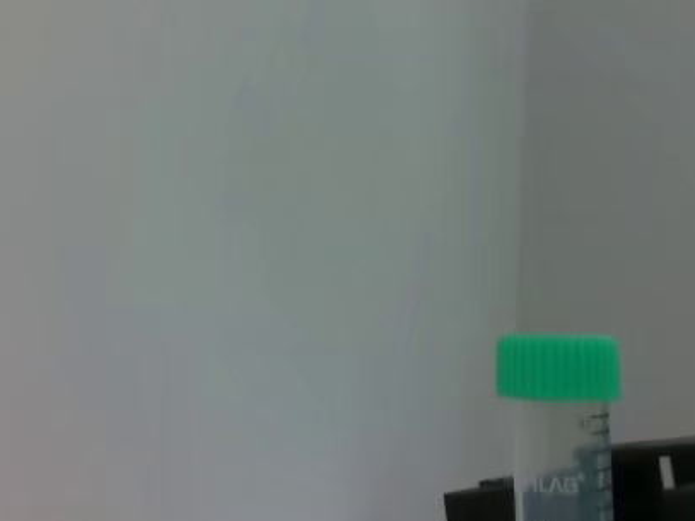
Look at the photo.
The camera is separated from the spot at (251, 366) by 56 centimetres.
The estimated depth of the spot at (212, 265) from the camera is 52 centimetres.
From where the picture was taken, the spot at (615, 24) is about 86 centimetres away.
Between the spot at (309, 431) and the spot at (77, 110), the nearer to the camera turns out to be the spot at (77, 110).
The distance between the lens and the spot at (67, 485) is 44 centimetres.
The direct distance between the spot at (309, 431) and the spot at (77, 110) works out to 27 centimetres.
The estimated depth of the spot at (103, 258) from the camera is 45 centimetres.
